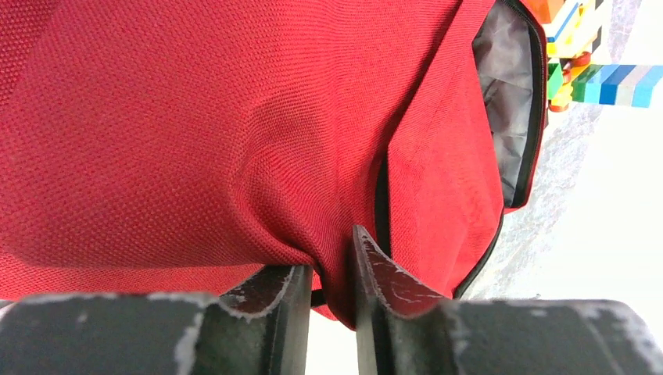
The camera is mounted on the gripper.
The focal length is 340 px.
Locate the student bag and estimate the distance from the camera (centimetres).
[195, 117], 10 cm
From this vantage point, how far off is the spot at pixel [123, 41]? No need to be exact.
It's about 9 cm away.
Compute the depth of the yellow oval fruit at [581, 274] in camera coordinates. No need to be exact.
I can't spot any yellow oval fruit.
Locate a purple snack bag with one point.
No purple snack bag in view, so I can't say.
